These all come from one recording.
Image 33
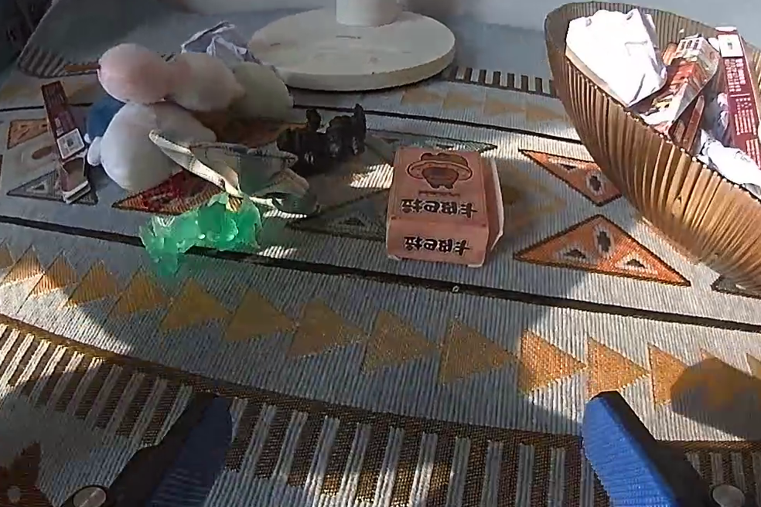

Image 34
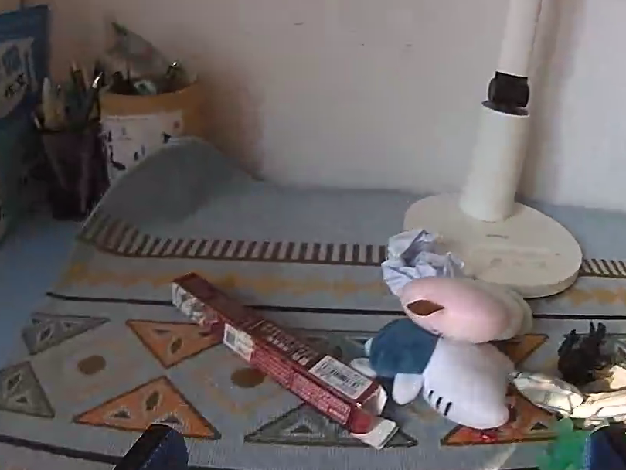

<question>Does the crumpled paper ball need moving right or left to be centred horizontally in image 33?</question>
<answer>right</answer>
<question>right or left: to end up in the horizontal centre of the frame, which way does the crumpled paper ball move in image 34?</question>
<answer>left</answer>
